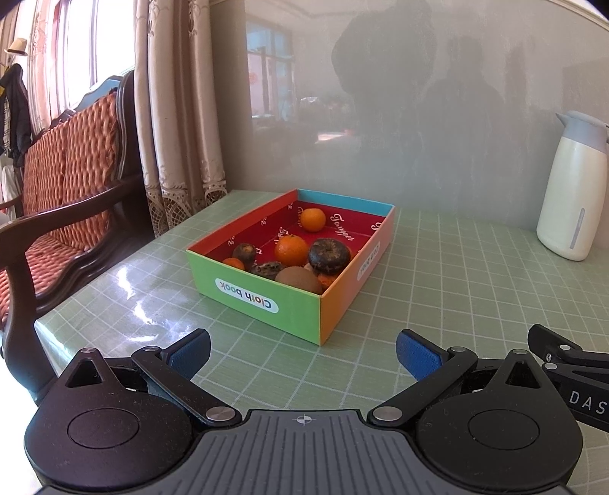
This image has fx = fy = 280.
Query: What's the range from the camera to the colourful box @ (263, 301)?
Result: 26.1 centimetres or so.
Query: Camera-to-spot at (300, 110) range?
Result: 57.8 centimetres from the camera.
Query: How much greater is the camera distance to the spot at (370, 295) than to the spot at (259, 357)?
Result: Around 7.6 centimetres deeper.
Query: In terms of distance from the camera, by what margin does the spot at (452, 221) exceed the spot at (334, 334)?
Result: 22.0 centimetres.
